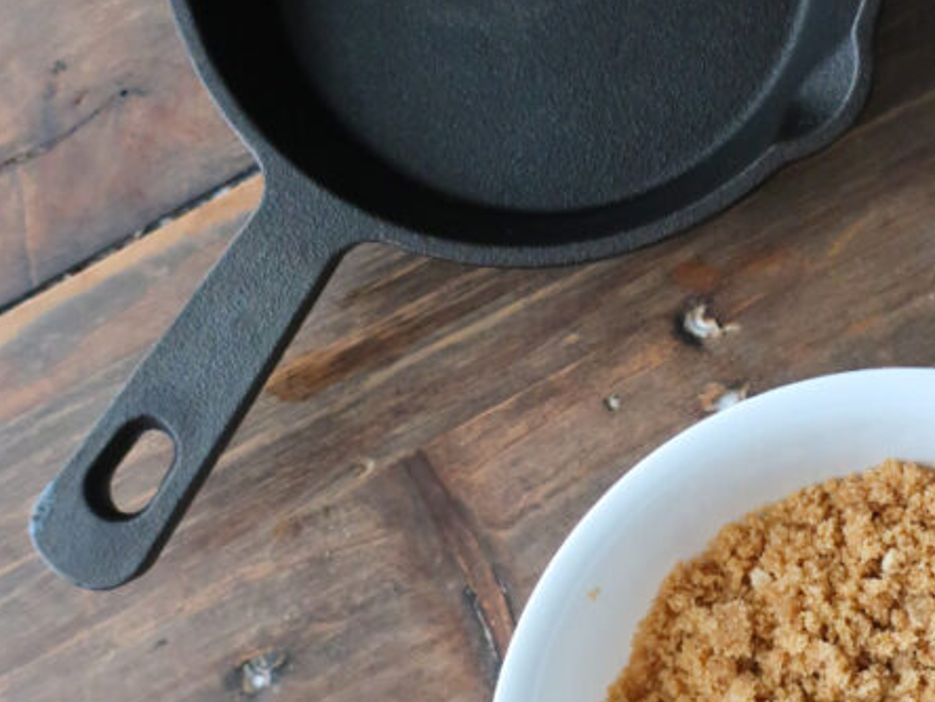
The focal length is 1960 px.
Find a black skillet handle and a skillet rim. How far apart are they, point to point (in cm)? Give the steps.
Black skillet handle: pixel (190, 386), depth ≈ 28.3 cm
Skillet rim: pixel (731, 184), depth ≈ 28.3 cm
Offset in the image plane ≈ 8.3 cm
Depth offset = 28.3 − 28.3 = 0.0 cm
Distance = √(offset in the image plane² + depth offset²) = √(8.3² + 0.0²) = 8.3 cm
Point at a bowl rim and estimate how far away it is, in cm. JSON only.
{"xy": [563, 606], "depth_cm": 27.5}
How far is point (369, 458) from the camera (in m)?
0.314
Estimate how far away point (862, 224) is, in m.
0.311
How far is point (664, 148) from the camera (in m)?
0.313
